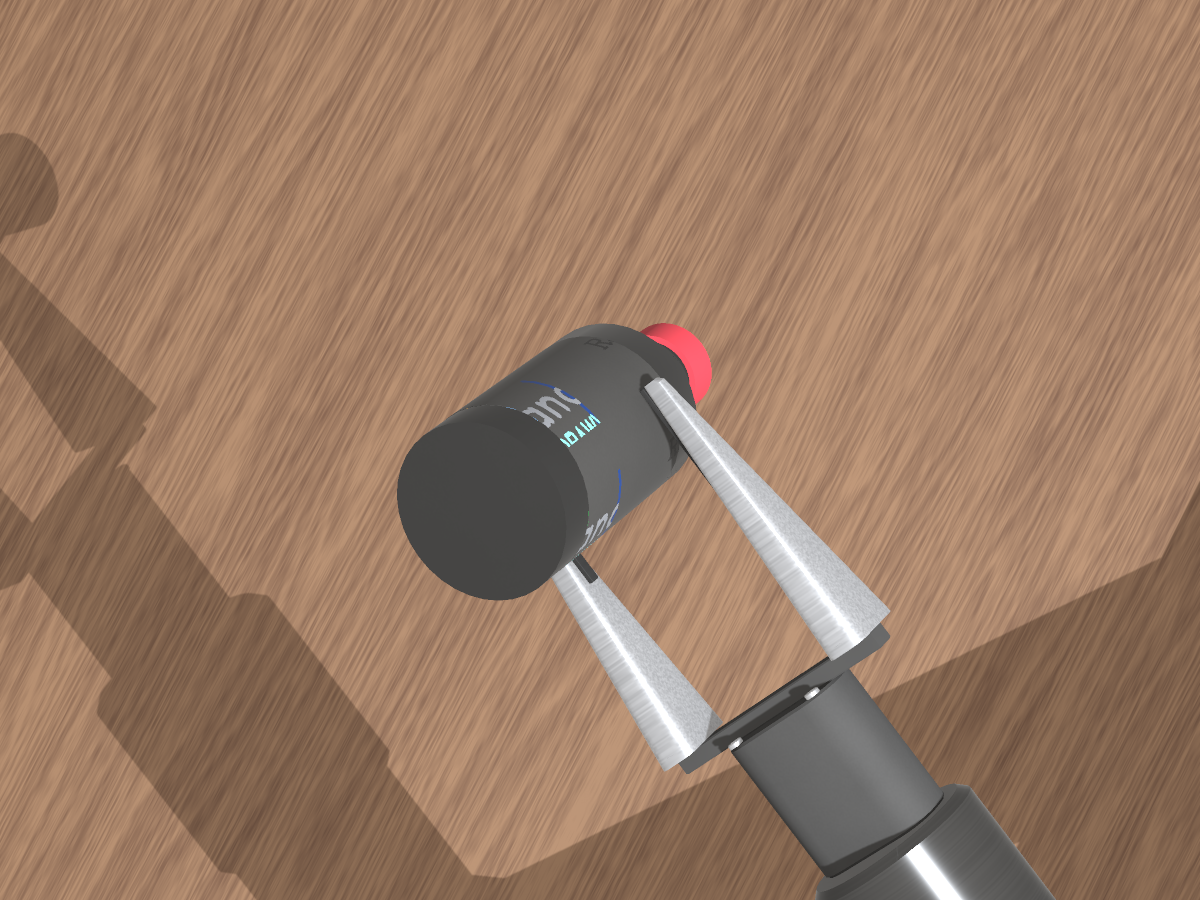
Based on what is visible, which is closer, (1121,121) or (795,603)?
(795,603)

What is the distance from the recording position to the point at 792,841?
1968 millimetres

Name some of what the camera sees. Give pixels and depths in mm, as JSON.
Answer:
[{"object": "bottle", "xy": [547, 458], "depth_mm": 983}]

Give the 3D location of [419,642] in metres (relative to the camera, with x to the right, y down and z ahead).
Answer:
(-0.106, 0.113, 1.977)

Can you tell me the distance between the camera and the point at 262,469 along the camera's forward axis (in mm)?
1985

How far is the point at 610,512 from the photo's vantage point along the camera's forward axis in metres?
1.014

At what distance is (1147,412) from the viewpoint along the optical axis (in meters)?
1.988

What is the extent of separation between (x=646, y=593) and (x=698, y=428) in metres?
0.956

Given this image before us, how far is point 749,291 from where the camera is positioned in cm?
199.4

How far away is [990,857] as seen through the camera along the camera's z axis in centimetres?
103.2

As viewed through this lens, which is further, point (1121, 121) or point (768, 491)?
point (1121, 121)

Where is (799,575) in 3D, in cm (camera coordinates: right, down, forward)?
(6.0, 3.8, 102.1)

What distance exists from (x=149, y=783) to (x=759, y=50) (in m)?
0.562

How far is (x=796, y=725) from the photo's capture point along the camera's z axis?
1.037 m

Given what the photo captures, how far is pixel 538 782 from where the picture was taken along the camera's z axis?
1971 mm

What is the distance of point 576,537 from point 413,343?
39.64 inches

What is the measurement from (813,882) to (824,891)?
36.70 inches
